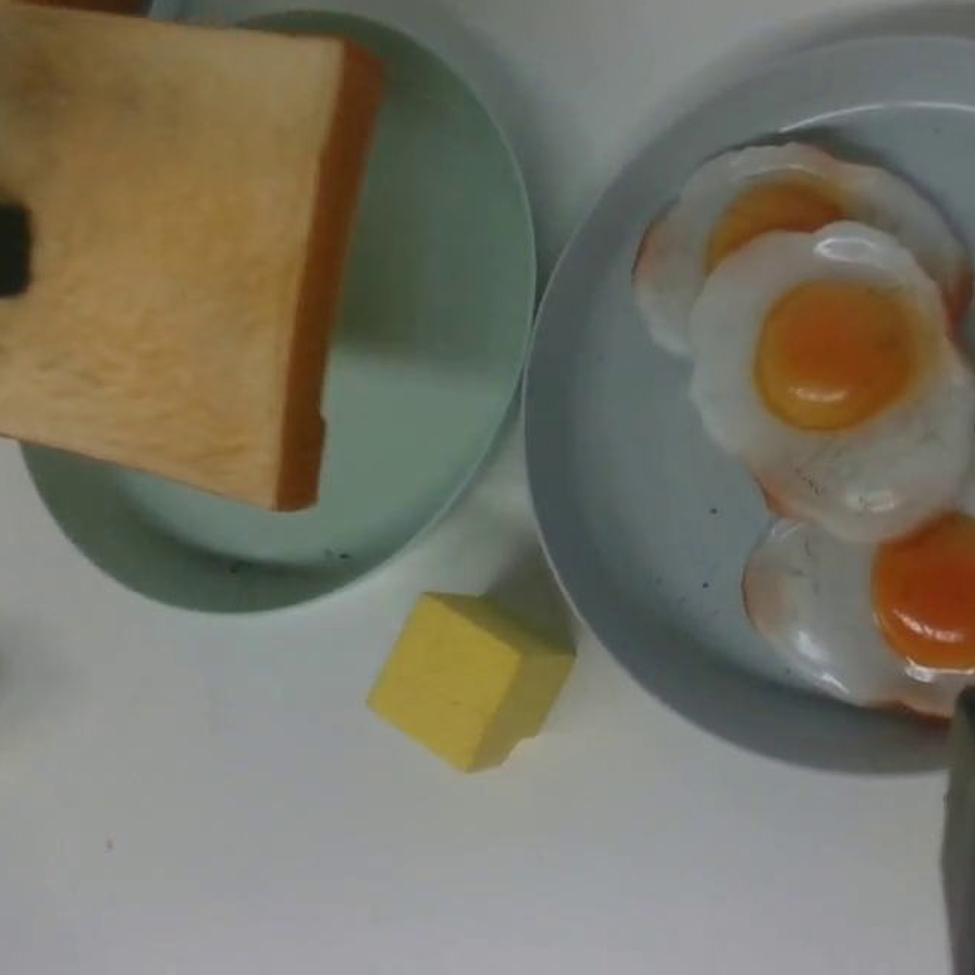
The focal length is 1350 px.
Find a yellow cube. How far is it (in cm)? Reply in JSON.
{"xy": [473, 673], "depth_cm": 34.8}
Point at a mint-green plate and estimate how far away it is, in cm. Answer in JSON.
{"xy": [207, 554], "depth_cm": 42.4}
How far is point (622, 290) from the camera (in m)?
0.380
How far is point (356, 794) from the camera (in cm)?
39.6
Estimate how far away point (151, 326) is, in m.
0.352
